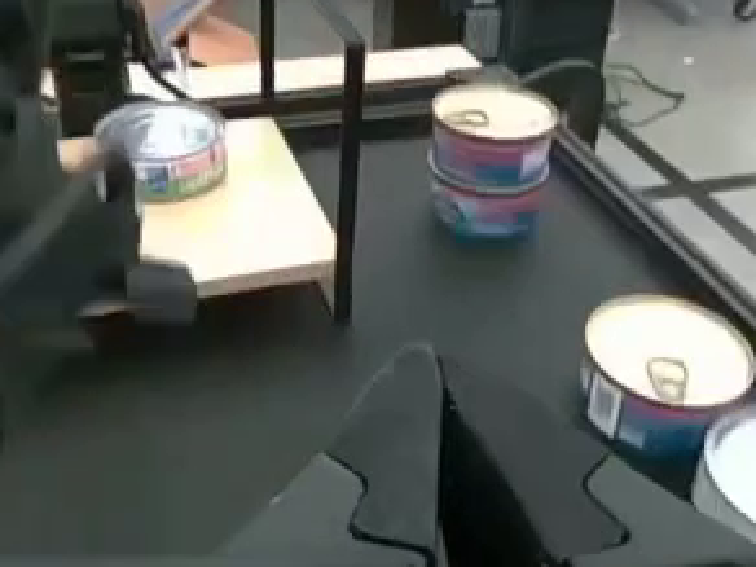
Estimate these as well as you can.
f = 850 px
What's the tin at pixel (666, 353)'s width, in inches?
Roughly 3.3 inches.
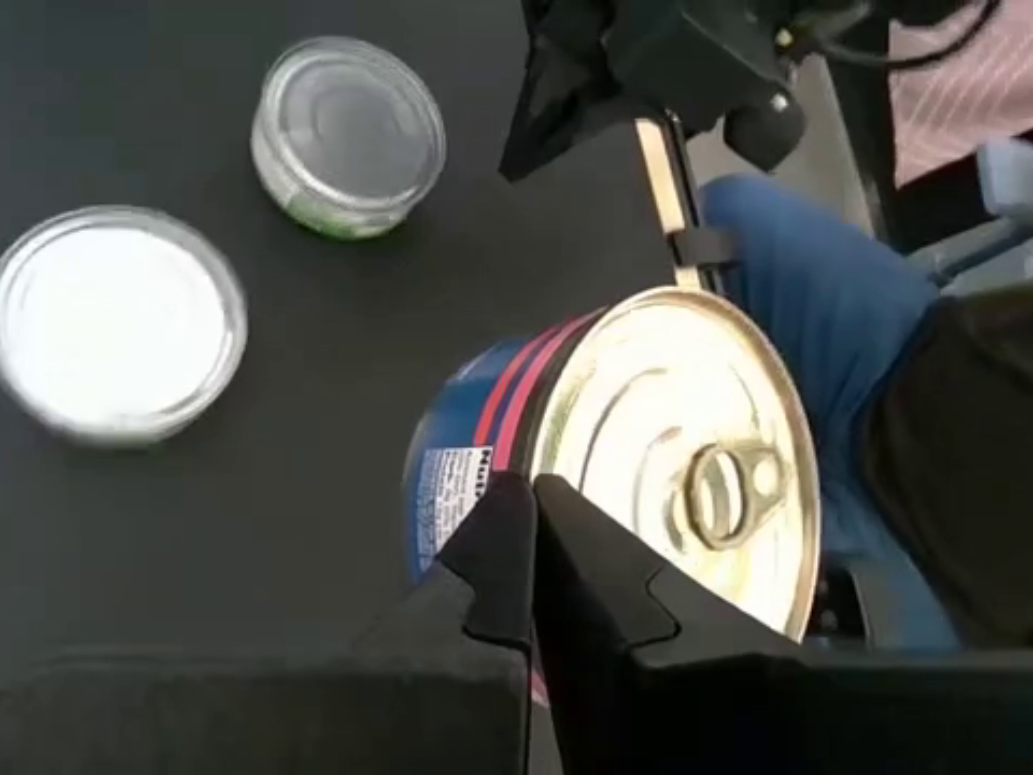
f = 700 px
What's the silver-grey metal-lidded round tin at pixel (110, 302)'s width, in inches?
Roughly 3.4 inches.
